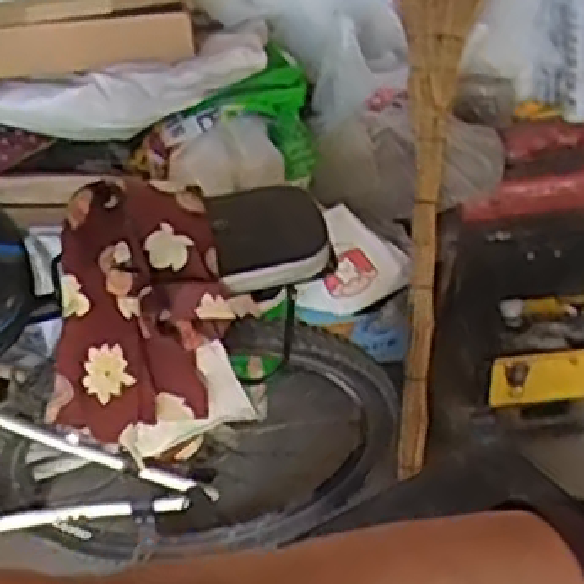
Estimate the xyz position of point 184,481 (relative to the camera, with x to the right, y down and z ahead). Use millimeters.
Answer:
(-160, 283, 1442)

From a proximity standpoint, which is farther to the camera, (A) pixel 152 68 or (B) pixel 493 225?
(B) pixel 493 225

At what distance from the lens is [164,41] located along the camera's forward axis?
1657 millimetres

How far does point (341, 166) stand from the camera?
77.68 inches

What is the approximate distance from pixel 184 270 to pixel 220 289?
0.047m

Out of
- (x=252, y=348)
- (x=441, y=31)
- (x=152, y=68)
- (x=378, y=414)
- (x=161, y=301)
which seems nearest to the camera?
(x=161, y=301)

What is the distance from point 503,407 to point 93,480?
808 mm

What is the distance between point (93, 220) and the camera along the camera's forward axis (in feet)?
3.779

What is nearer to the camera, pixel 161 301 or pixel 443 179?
pixel 161 301

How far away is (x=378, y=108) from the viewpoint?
1895 mm

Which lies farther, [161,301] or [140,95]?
[140,95]

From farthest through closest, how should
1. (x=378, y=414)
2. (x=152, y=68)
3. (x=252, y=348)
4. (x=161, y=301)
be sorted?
(x=152, y=68), (x=378, y=414), (x=252, y=348), (x=161, y=301)

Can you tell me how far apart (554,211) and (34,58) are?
102.5 centimetres

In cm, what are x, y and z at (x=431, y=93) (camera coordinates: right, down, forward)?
(26.4, -37.5, 184.0)

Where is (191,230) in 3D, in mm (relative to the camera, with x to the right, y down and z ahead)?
(-119, -73, 1151)

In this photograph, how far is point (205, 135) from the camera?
170.4 cm

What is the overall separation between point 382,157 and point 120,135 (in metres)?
0.494

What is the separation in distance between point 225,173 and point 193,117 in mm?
121

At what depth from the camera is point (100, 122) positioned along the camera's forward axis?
5.632ft

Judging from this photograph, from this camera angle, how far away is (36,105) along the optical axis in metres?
1.699

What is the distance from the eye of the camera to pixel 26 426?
130.2 cm

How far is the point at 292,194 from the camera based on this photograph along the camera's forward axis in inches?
47.50

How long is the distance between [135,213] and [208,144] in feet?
1.894
